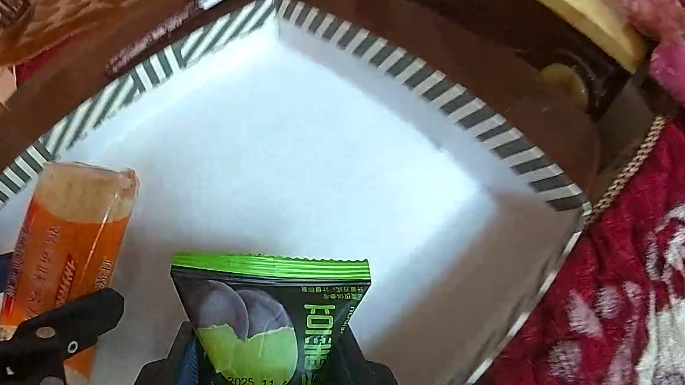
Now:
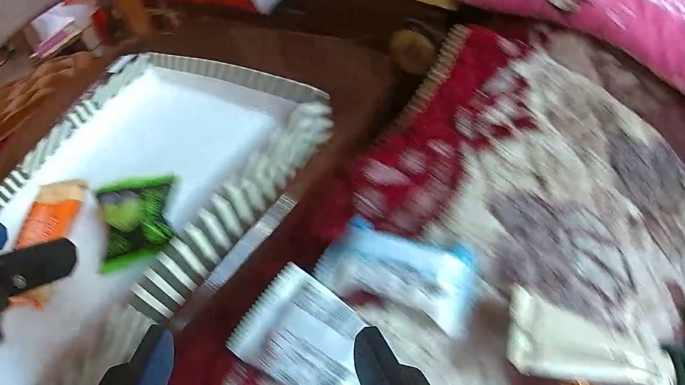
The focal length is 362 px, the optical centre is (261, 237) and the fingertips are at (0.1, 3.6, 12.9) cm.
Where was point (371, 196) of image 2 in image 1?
[569, 353]
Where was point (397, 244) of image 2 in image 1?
out of view
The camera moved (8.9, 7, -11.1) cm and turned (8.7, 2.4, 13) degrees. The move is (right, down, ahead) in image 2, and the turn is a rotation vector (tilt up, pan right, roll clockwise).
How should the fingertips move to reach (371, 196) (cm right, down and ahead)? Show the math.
Same point in image 1: (569, 353)
Lens distortion: too large to triangulate
Depth by eye ≈ 23.8 cm
Right of the camera ≈ 7.4 cm
Down from the camera ≈ -2.8 cm
Offset = (right, down, depth) - fingertips = (7.4, -2.8, 23.8) - (0.1, 3.6, 12.9) = (7.3, -6.4, 10.9) cm
Is that point where the fingertips would close? no
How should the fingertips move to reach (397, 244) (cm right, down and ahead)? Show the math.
Same point in image 1: out of view, so can't triangulate
Depth by eye ≈ 18.3 cm
Right of the camera ≈ 7.2 cm
Down from the camera ≈ 0.4 cm
Offset = (right, down, depth) - fingertips = (7.2, 0.4, 18.3) - (0.1, 3.6, 12.9) = (7.1, -3.2, 5.4) cm
Is that point where the fingertips would close? no
